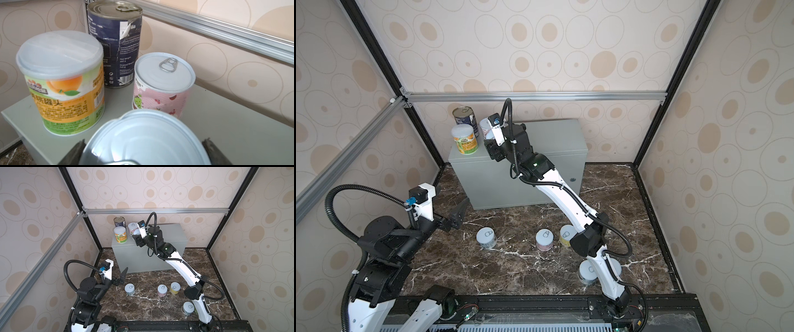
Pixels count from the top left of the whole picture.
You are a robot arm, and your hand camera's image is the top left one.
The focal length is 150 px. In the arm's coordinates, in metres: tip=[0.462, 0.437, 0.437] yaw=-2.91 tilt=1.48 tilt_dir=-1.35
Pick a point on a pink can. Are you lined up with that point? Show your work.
Pink can: at (164, 83)
Going straight down, the gripper lands at: (142, 148)
Error right in the image ~ 0.024 m
Error up in the image ~ 0.076 m
Image right, in the arm's axes = (cos(yaw), sin(yaw)) = (cos(-2.91), sin(-2.91)) = (-0.973, -0.230)
Image up, in the arm's axes = (-sin(yaw), cos(yaw)) = (0.230, -0.973)
Move = error right * image right + error up * image up = 0.024 * (-0.973, -0.230) + 0.076 * (0.230, -0.973) = (-0.006, -0.079) m
New position = tip + move = (0.462, 0.437) + (-0.006, -0.079) = (0.456, 0.358) m
Distance to move = sqrt((-0.006)**2 + (-0.079)**2) = 0.079 m
Lined up (within 0.02 m)? 0.079 >= 0.02, so no
